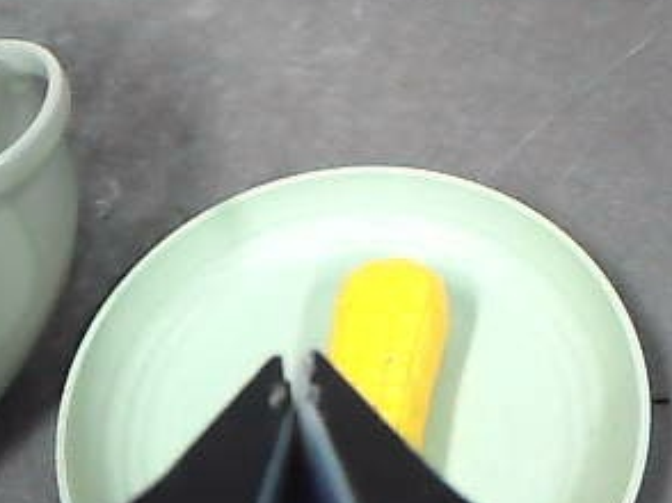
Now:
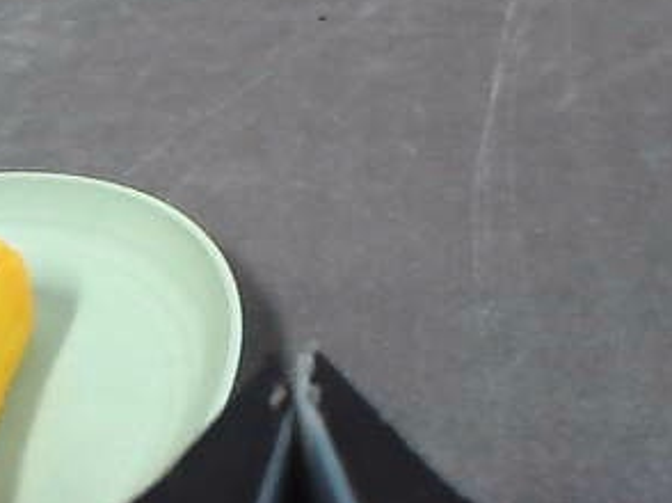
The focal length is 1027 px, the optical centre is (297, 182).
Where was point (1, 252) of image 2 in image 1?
[429, 285]
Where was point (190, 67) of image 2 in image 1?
[568, 17]
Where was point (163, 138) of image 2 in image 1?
[544, 112]
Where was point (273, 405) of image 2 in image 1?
on the gripper
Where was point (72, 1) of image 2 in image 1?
out of view
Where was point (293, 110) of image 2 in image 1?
out of view
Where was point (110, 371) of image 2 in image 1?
[515, 392]
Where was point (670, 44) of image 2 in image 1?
out of view
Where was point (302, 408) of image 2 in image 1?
on the gripper
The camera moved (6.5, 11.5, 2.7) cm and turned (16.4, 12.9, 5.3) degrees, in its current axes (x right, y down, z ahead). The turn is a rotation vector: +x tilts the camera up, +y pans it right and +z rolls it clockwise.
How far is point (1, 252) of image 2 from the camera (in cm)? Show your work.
In image 1: (429, 285)
Lens distortion: small
With the camera's turn undone = (429, 285) rotated by (-16.4, -12.9, -5.3) degrees = (221, 596)
Disparity in y = 596 − 252 = 344 px
Pixels from centre = 596 − 182 = 414 px
Depth = (focal length × move down − pixels from centre × move ahead) ÷ disparity = (1027 × 11.5 − 414 × 2.7) ÷ 344 = (11810.5 − 1117.8) ÷ 344 = 10692.7 ÷ 344 = 31.1 cm
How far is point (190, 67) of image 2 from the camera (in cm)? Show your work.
In image 1: (568, 17)
Lens distortion: small
With the camera's turn undone = (568, 17) rotated by (-16.4, -12.9, -5.3) degrees = (326, 302)
Disparity in y = 302 − 67 = 235 px
Pixels from centre = 302 − 182 = 120 px
Depth = (focal length × move down − pixels from centre × move ahead) ÷ disparity = (1027 × 11.5 − 120 × 2.7) ÷ 235 = (11810.5 − 324) ÷ 235 = 11486.5 ÷ 235 = 48.9 cm
